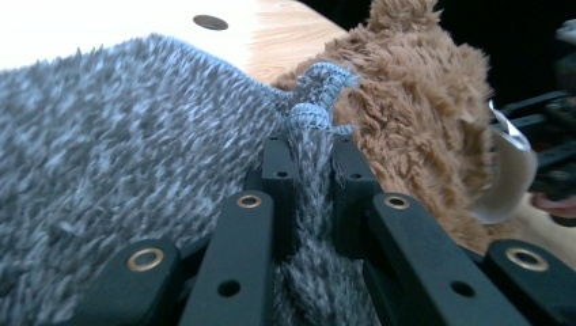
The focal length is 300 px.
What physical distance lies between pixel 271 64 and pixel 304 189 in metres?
0.313

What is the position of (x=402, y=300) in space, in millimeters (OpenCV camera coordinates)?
(24, 28, 60)

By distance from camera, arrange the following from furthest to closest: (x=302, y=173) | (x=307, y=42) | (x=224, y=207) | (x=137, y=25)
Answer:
(x=307, y=42), (x=137, y=25), (x=302, y=173), (x=224, y=207)

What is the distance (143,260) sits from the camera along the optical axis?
6.2cm

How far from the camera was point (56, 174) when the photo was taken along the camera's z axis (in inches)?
3.96

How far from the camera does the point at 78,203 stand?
9.8 centimetres

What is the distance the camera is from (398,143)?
0.152m

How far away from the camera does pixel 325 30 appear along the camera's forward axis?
1.705ft

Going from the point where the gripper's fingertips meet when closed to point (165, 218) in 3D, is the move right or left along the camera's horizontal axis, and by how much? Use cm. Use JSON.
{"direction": "left", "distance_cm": 4.9}

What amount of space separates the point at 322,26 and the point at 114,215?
20.48 inches

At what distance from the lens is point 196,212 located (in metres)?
0.111

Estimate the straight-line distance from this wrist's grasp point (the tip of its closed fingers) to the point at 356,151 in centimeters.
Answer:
2.0

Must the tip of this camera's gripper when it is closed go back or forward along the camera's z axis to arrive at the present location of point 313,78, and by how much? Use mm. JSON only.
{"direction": "forward", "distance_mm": 29}

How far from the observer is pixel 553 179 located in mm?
221

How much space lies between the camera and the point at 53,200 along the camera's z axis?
97mm

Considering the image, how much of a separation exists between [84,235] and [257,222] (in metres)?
0.064

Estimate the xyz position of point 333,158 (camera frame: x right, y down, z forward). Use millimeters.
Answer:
(15, -2, 99)

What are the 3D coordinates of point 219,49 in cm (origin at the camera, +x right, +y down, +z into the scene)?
(-8.6, -14.2, 36.8)

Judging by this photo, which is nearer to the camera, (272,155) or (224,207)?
(224,207)

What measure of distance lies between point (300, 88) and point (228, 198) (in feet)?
0.247

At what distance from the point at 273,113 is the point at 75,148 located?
0.084 metres

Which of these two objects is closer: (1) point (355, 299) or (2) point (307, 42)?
(1) point (355, 299)

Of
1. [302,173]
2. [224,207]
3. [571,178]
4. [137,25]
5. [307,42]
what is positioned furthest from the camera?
[307,42]

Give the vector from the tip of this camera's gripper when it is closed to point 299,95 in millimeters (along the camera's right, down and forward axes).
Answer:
(1, -26, 27)

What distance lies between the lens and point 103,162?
0.109 metres

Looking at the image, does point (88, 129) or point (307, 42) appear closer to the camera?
point (88, 129)
